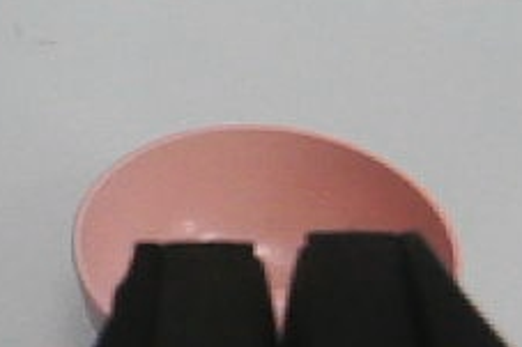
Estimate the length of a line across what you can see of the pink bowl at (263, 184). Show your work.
Real size: about 13.4 cm
Edges: (76, 224), (441, 215)
Size in the image = sqrt((441 - 76)^2 + (224 - 215)^2) = 365 px
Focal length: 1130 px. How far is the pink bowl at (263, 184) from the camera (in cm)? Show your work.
Depth = focal length * real size / size in the image = 1130 * 13.4 / 365 = 41.5 cm
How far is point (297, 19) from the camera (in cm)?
65.7
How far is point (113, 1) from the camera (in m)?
0.658
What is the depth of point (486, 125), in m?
0.575
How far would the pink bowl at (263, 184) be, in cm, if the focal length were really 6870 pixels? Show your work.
Depth = focal length * real size / size in the image = 6870 * 13.4 / 365 = 252.2 cm
